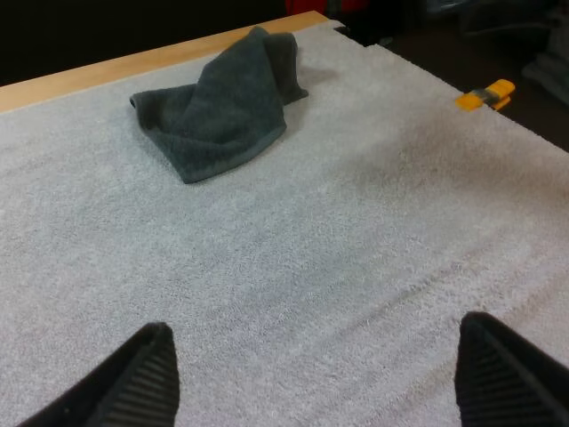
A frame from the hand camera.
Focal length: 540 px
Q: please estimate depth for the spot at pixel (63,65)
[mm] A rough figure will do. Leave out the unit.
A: 706
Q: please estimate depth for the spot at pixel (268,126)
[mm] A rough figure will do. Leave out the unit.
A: 621
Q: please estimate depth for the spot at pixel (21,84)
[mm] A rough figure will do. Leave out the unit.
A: 648
